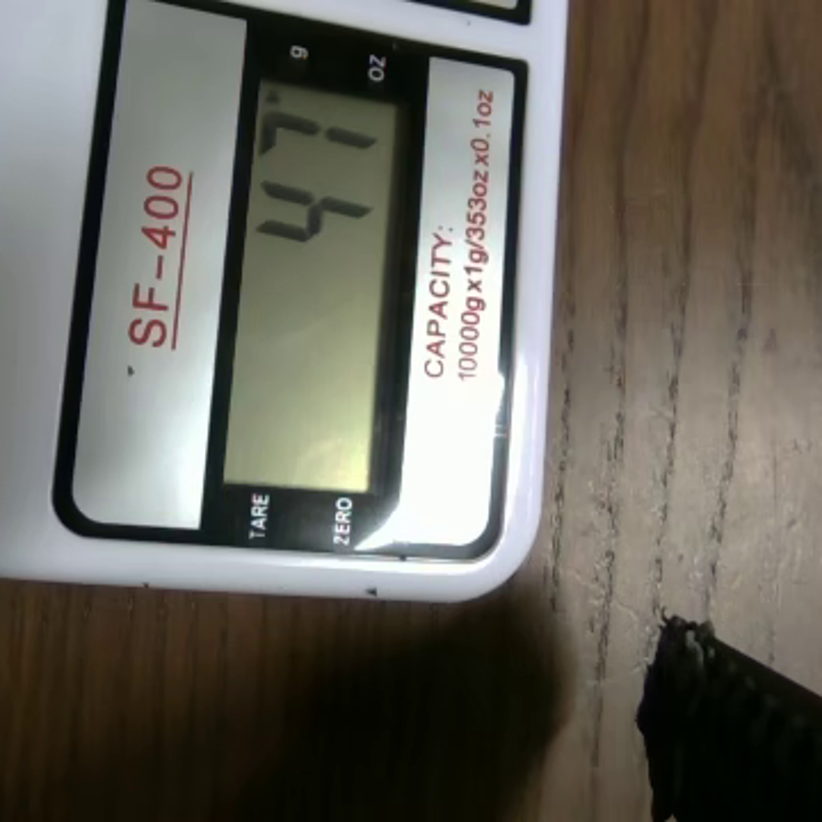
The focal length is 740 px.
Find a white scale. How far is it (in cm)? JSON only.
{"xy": [60, 286], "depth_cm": 9.0}
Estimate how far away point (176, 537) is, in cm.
8.9
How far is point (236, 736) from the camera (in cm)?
10.8
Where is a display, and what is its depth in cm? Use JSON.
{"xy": [318, 261], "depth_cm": 9.6}
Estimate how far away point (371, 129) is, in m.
0.099
